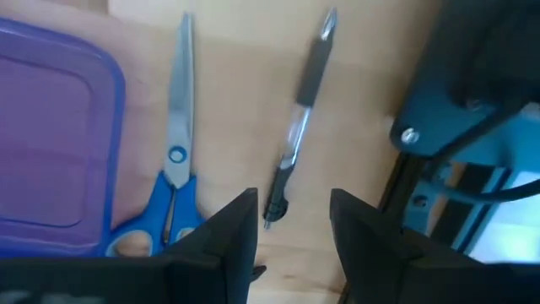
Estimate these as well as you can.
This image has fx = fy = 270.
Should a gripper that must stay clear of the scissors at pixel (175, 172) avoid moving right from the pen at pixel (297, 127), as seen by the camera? No
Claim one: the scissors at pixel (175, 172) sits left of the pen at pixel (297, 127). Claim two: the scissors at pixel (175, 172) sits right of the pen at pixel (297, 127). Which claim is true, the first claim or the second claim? The first claim
